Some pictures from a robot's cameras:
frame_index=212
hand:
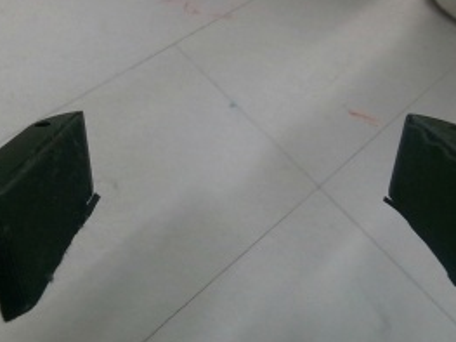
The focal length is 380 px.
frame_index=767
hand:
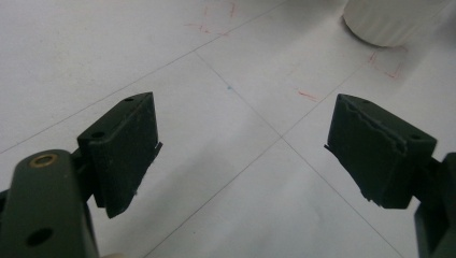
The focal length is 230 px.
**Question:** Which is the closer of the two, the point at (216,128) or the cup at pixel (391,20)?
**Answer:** Pretty sure it's the point at (216,128).

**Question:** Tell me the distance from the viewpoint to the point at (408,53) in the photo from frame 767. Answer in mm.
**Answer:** Looks like 206 millimeters.

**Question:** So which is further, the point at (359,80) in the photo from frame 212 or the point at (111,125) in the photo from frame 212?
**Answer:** The point at (359,80) in the photo from frame 212 is further.

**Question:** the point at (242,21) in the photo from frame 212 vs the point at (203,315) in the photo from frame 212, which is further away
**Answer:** The more distant is the point at (242,21) in the photo from frame 212.

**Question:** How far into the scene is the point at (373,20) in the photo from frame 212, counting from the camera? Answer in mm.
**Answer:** Close to 195 millimeters.

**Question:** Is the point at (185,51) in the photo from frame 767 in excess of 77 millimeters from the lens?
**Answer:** Yes

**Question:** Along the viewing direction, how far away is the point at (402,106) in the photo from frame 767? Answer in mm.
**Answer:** The depth is 177 millimeters.

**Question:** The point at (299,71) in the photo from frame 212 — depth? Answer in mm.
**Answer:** Its depth is about 175 millimeters.

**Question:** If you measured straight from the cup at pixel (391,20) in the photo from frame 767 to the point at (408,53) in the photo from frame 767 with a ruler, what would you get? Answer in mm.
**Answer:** Roughly 48 millimeters.

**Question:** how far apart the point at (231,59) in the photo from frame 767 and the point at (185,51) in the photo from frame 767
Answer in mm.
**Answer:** Close to 36 millimeters.

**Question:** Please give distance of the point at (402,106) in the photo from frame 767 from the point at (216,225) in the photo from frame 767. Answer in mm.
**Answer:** They're about 163 millimeters apart.

